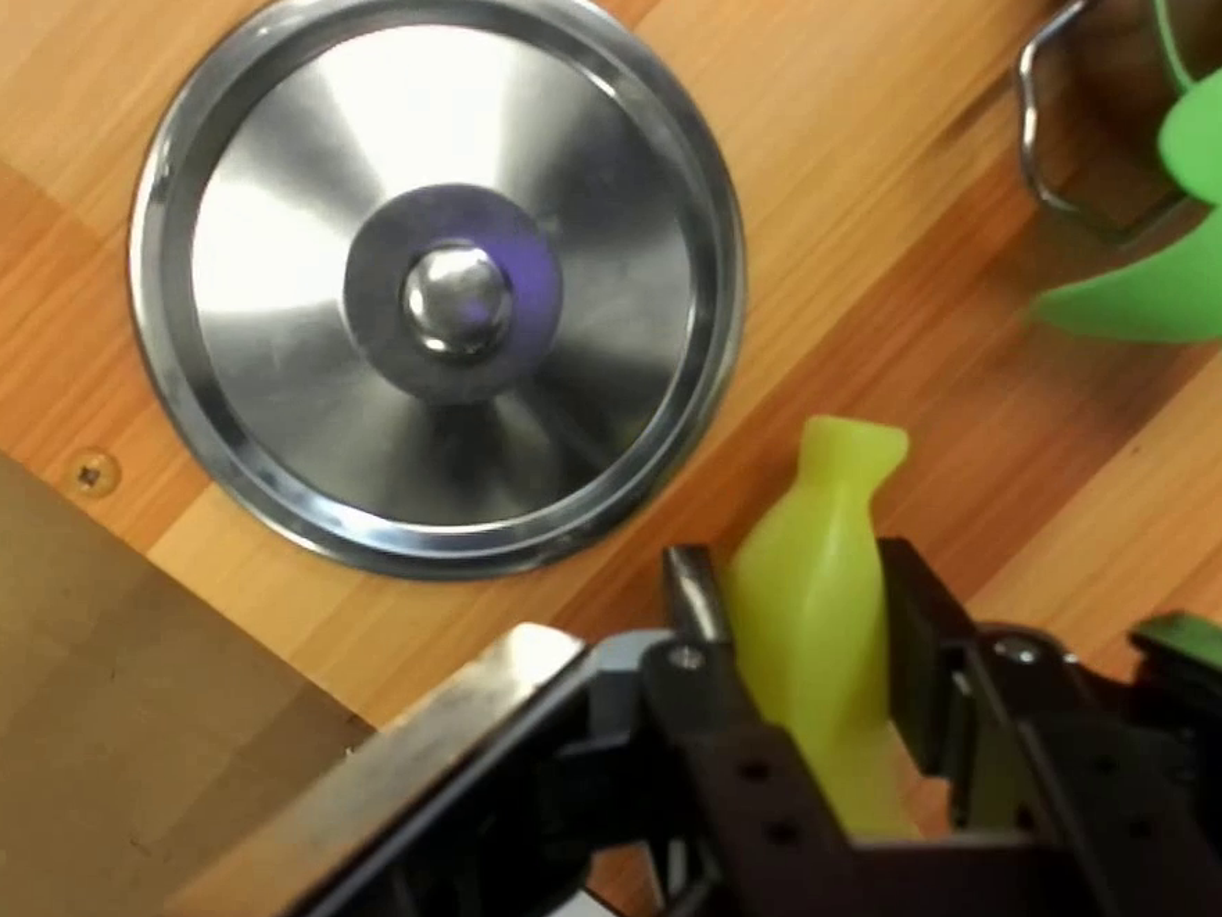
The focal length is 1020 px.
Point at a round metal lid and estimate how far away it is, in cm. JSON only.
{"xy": [441, 268], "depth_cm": 16.5}
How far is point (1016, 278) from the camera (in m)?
0.186
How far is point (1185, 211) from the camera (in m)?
0.158
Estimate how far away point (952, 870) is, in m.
0.091
